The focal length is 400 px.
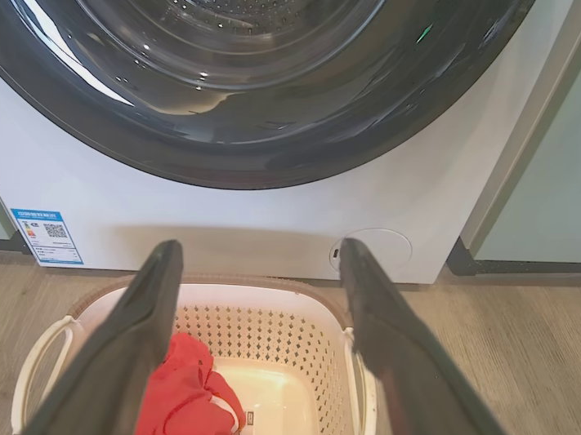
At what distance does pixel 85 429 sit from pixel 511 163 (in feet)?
1.681

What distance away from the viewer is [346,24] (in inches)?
13.69

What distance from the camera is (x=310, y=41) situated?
367mm

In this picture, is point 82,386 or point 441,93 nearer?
point 82,386

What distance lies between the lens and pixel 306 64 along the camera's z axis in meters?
0.371

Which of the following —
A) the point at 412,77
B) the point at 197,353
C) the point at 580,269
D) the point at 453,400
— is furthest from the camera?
the point at 580,269

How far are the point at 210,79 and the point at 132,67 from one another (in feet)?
0.242

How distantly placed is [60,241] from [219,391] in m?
0.308

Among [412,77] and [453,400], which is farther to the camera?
[412,77]

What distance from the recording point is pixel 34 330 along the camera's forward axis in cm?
55.5

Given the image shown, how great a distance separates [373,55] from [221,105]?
0.484ft

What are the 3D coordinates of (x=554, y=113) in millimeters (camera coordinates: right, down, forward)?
(272, -107, 419)

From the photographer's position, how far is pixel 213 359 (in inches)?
20.37

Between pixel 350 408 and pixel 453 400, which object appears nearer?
pixel 453 400

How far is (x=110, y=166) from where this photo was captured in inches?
18.07

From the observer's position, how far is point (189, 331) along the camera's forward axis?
1.641 feet

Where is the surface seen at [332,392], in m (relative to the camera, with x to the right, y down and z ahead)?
(0.044, 0.187, 0.437)

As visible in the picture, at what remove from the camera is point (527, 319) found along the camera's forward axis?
624 mm

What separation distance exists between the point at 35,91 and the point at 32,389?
0.272 meters

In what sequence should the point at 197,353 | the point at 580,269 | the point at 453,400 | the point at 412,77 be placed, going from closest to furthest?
the point at 453,400, the point at 412,77, the point at 197,353, the point at 580,269

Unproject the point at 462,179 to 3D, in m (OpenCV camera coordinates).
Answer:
(0.198, -0.044, 0.472)

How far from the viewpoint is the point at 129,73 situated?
0.372 m

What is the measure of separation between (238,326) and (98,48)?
33.9cm
